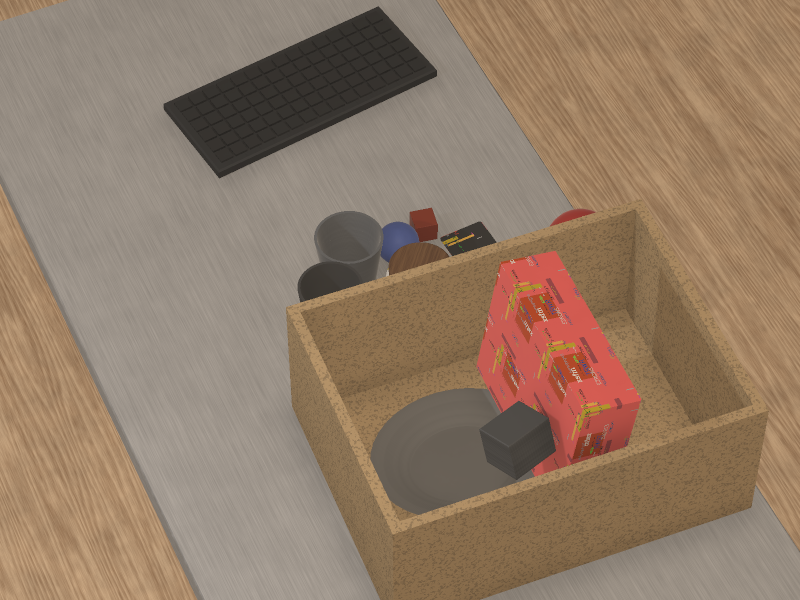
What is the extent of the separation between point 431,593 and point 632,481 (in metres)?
0.229

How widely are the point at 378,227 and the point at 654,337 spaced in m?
0.323

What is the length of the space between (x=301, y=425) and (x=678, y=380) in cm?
40.5

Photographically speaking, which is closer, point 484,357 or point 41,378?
point 484,357

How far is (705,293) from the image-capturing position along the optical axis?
3860 mm

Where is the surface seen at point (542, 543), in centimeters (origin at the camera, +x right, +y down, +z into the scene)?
(14.2, 24.3, 255.2)

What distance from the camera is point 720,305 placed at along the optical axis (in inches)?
151.37

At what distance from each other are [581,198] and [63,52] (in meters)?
1.143

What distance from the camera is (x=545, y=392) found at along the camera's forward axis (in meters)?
2.542

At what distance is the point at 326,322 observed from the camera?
2636 mm

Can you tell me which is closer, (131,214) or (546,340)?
(546,340)

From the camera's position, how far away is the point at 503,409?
104.49 inches

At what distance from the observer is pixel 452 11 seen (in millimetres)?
4244

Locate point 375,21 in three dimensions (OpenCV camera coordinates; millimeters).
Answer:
(-30, -337, 3087)

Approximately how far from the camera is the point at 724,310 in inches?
151.13

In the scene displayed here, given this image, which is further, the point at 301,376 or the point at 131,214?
the point at 131,214

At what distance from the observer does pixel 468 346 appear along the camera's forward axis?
2.763 metres
